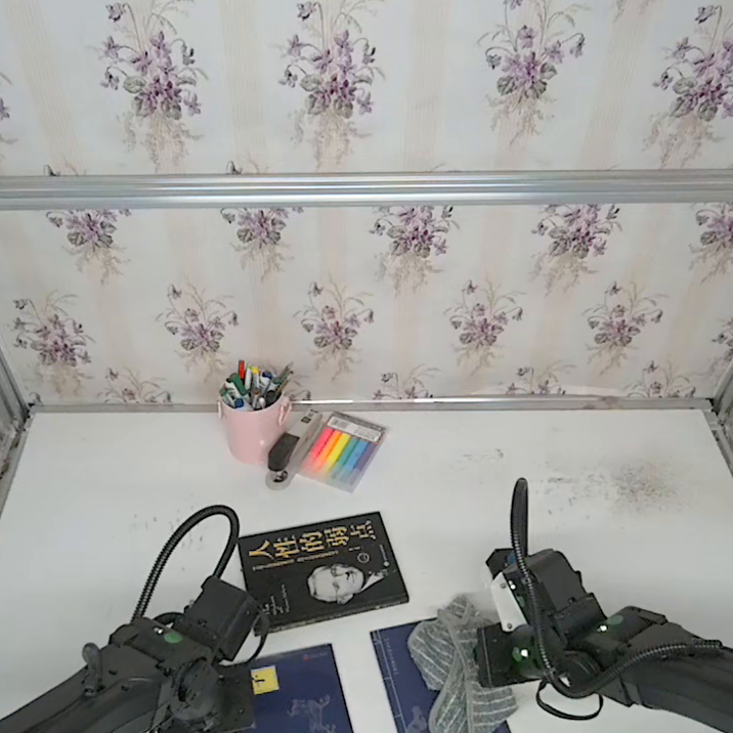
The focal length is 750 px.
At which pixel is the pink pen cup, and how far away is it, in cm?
(251, 432), 112.7 cm
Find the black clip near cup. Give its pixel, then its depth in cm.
(277, 475), 112.7 cm
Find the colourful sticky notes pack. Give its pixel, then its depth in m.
(341, 451), 1.165 m
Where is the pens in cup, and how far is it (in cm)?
(248, 387), 112.8 cm
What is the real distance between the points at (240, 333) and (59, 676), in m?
0.732
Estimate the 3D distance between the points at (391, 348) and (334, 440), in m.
0.178
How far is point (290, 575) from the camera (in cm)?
101.7
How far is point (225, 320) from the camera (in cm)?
116.5
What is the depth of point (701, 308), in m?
1.145
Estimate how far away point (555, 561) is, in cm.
71.8
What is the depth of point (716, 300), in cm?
113.4
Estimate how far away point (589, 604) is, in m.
0.715
